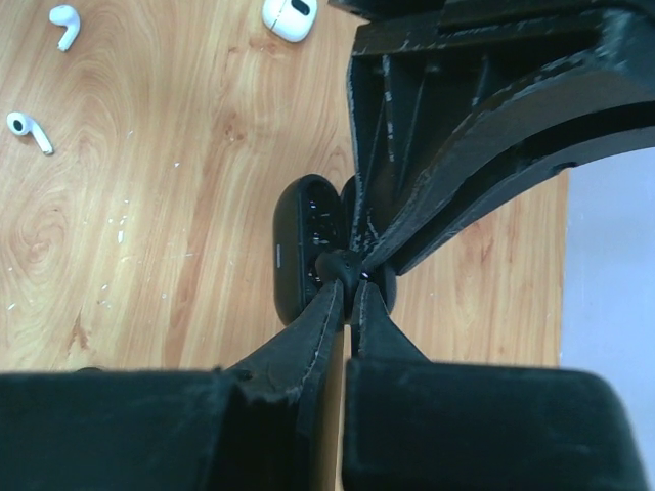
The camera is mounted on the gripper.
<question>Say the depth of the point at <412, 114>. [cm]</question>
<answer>13.9 cm.</answer>
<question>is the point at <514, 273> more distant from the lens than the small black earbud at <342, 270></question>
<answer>Yes.</answer>
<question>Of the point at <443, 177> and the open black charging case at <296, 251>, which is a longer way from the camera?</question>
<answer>The open black charging case at <296, 251>.</answer>
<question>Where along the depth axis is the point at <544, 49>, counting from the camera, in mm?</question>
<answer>84 mm.</answer>
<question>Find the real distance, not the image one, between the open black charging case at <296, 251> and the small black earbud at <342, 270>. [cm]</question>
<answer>2.7 cm.</answer>
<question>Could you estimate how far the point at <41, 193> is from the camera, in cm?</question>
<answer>32.0 cm.</answer>
